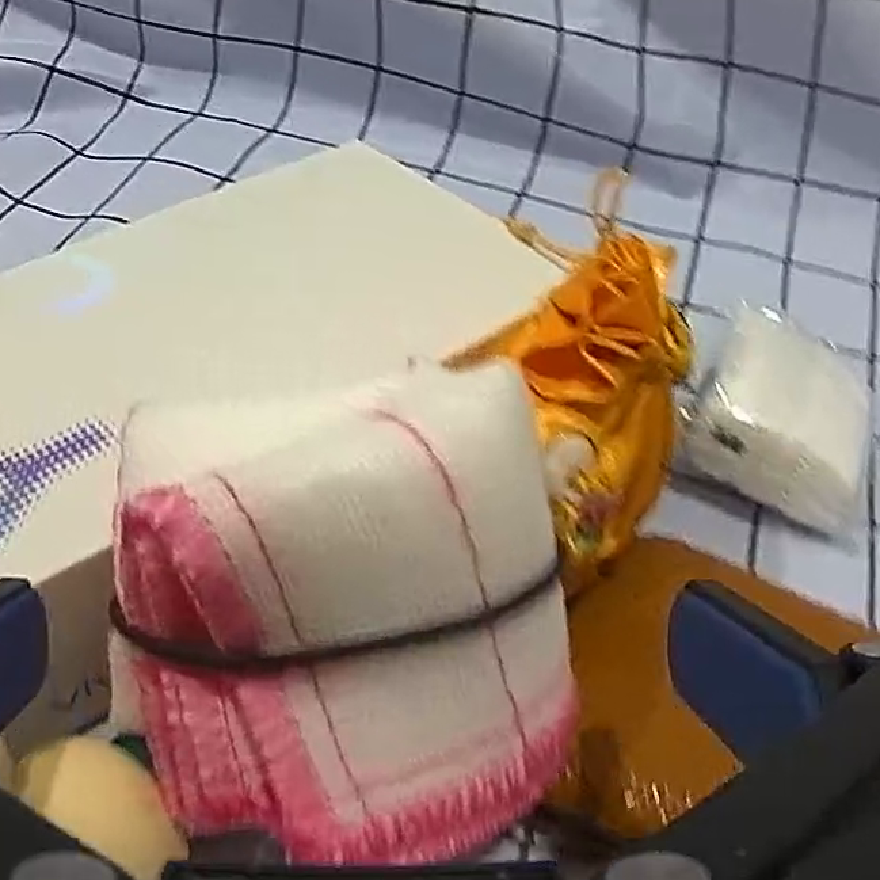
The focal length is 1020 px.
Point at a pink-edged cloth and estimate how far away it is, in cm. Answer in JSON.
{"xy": [374, 511], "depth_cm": 14.7}
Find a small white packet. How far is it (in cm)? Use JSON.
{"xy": [773, 425], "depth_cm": 25.0}
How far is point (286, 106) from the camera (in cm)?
41.2
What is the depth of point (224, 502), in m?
0.142
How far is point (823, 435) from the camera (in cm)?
25.3
